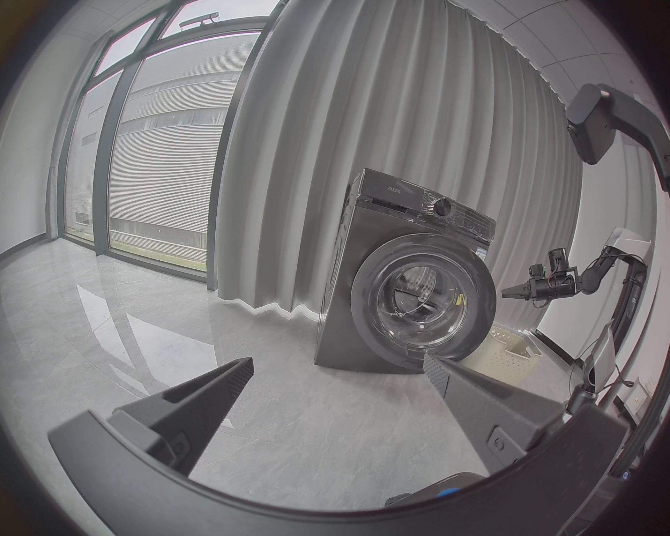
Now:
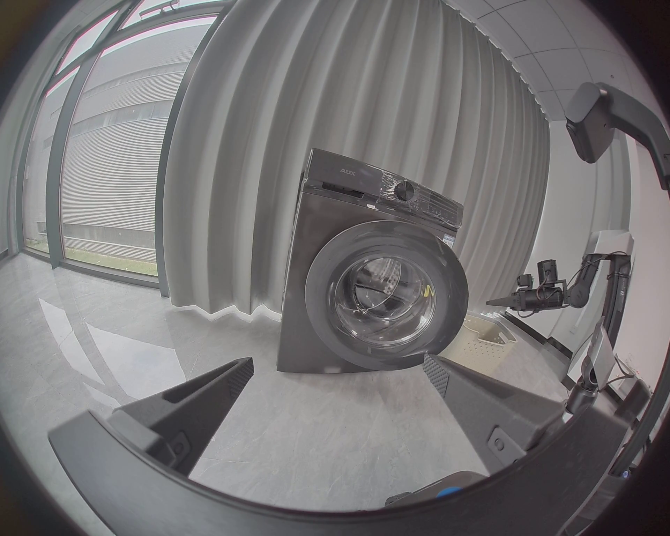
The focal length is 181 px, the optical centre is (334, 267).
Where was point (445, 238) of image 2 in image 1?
[478, 250]
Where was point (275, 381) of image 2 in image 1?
[312, 374]
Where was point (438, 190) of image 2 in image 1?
[472, 205]
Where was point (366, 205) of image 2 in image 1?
[408, 219]
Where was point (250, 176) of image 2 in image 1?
[300, 187]
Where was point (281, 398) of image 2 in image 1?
[316, 389]
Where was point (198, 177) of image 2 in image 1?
[252, 184]
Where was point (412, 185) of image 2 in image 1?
[450, 201]
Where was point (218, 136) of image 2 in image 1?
[272, 150]
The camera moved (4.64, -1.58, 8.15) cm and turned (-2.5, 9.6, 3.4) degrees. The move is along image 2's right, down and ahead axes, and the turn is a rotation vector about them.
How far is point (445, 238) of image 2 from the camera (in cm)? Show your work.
Same point in image 1: (478, 250)
Lens distortion: too large to triangulate
Estimated depth ≈ 60.4 cm
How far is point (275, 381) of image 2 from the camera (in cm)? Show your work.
Same point in image 1: (312, 374)
Lens distortion: too large to triangulate
Estimated depth ≈ 65.0 cm
